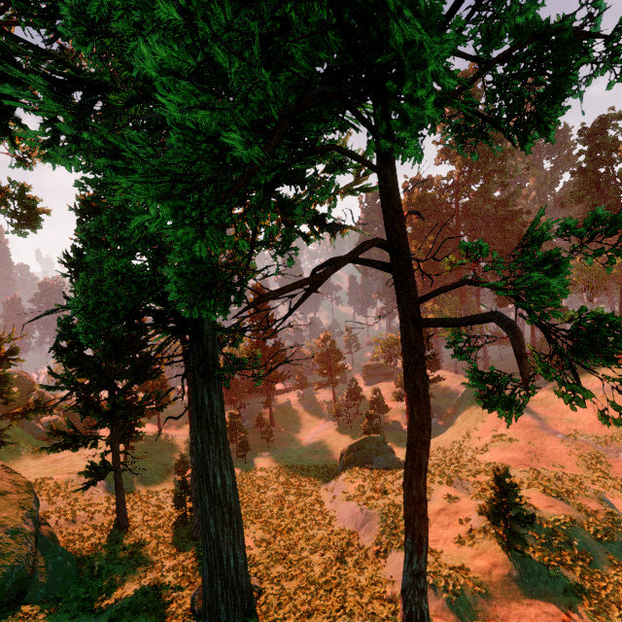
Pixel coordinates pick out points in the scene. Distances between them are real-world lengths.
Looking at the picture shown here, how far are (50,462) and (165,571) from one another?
92.8 ft

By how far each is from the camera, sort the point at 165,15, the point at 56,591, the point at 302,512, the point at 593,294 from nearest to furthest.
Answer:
the point at 165,15, the point at 56,591, the point at 302,512, the point at 593,294

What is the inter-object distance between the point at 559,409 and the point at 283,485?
1192 inches

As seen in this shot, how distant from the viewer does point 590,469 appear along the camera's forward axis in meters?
24.5

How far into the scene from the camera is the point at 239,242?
9.10 ft

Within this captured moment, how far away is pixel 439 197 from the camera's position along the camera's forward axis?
6059cm

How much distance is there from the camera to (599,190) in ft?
148

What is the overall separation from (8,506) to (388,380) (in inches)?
2269

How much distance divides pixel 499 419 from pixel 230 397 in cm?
4133

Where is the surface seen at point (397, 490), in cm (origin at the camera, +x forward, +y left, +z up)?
(2052, -567, -1183)

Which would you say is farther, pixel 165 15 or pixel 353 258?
pixel 353 258

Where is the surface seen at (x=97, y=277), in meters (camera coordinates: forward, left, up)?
(18.62, 12.78, 2.01)

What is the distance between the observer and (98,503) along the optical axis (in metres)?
26.1

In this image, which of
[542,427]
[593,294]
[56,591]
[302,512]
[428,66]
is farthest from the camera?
[593,294]

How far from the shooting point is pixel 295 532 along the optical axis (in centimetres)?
1988

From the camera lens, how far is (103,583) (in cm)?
1680

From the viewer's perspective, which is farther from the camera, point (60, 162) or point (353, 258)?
point (353, 258)

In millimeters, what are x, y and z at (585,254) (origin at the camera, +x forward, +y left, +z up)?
(5707, -5038, 1043)

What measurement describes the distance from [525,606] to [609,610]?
308 cm

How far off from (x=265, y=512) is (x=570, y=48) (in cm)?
2704

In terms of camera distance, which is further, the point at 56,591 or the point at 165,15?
the point at 56,591

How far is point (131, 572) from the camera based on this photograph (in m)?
17.7

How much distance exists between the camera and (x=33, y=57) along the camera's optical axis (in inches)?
497
